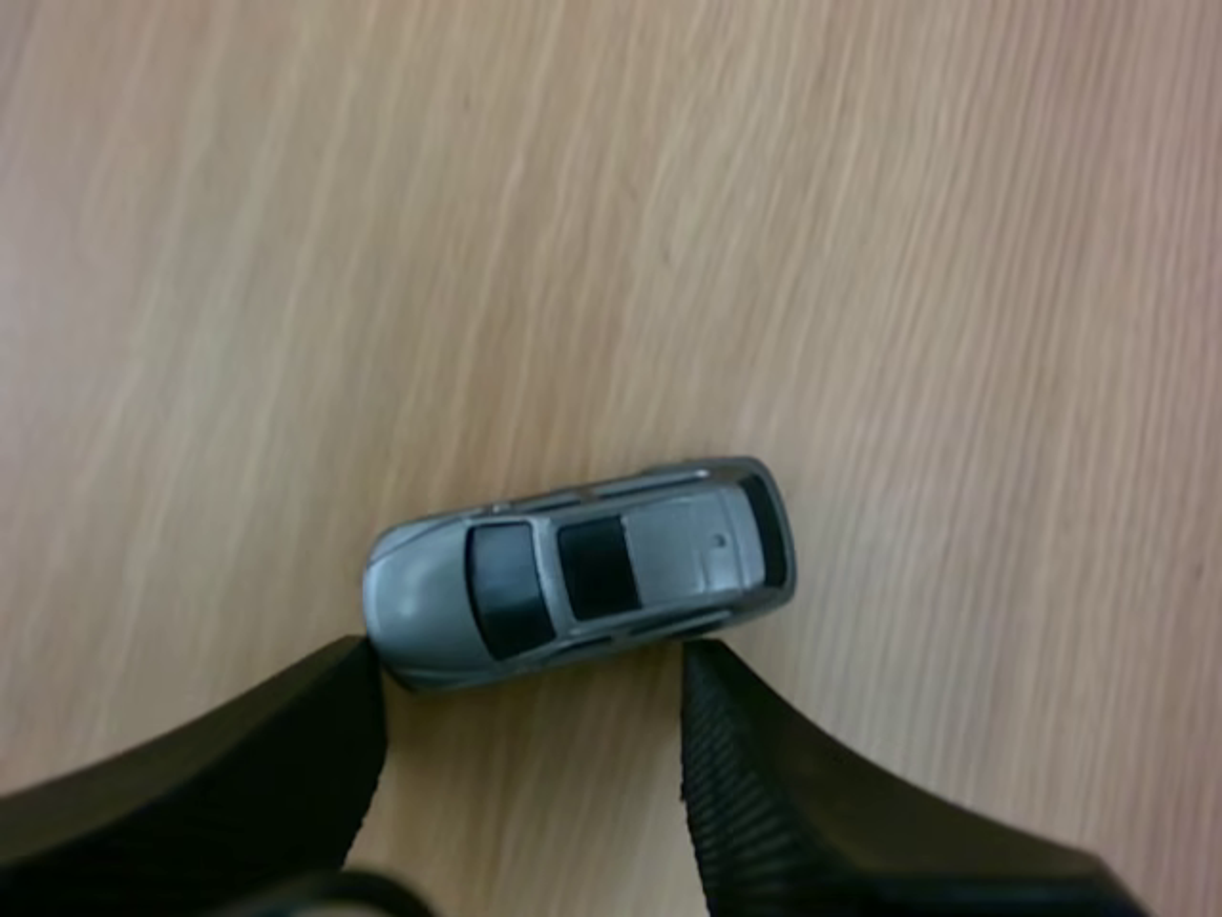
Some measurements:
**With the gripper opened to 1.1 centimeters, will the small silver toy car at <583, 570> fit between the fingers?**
no

